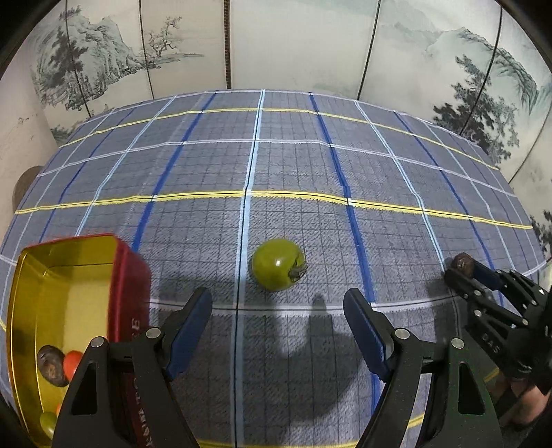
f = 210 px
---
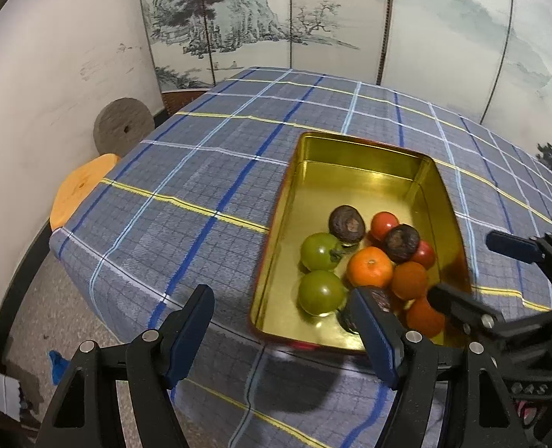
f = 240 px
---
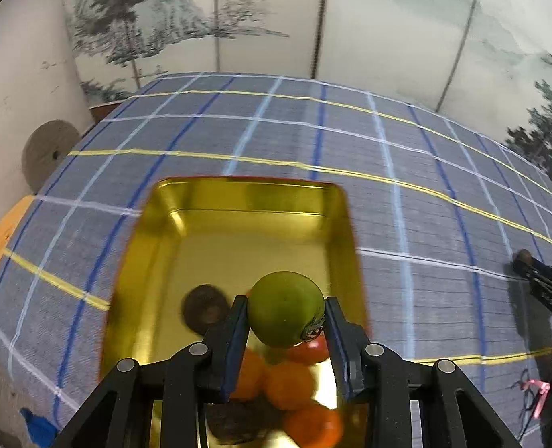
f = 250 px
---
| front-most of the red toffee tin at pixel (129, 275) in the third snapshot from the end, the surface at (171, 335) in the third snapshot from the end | the surface at (171, 335) in the third snapshot from the end |
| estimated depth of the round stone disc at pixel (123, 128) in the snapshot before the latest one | 120 centimeters |
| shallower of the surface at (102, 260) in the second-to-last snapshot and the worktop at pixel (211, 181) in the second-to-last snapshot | the surface at (102, 260) in the second-to-last snapshot |
